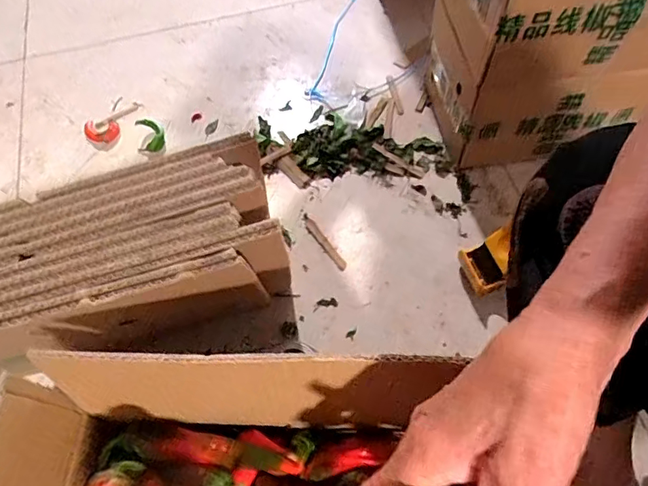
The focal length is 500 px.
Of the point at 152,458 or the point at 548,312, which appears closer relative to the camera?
the point at 548,312

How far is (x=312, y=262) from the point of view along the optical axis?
726mm

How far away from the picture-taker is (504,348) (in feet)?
0.680

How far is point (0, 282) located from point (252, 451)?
0.676ft

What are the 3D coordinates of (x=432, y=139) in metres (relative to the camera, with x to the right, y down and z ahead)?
(0.171, -0.164, 0.786)

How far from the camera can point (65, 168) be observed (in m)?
0.815

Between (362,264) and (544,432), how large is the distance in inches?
21.23

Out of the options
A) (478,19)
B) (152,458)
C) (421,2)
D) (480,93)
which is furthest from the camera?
(421,2)

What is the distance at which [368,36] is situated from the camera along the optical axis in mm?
886

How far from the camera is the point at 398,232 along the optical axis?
737mm

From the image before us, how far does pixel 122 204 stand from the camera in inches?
14.33

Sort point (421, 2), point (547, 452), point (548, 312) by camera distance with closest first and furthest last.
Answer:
point (547, 452) < point (548, 312) < point (421, 2)

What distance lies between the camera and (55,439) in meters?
0.325

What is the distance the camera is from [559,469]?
18.1 cm

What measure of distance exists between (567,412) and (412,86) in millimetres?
714

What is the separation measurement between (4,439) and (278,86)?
0.695m

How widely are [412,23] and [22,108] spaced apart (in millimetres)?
709

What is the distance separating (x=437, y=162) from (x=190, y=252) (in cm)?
52.2

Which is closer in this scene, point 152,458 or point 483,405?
point 483,405

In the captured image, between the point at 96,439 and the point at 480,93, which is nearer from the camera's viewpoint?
the point at 96,439

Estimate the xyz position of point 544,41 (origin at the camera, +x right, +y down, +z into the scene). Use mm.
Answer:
(247, -225, 556)

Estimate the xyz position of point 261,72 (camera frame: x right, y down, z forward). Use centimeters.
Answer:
(-10.9, -29.7, 86.6)

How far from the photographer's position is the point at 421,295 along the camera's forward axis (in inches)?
27.49
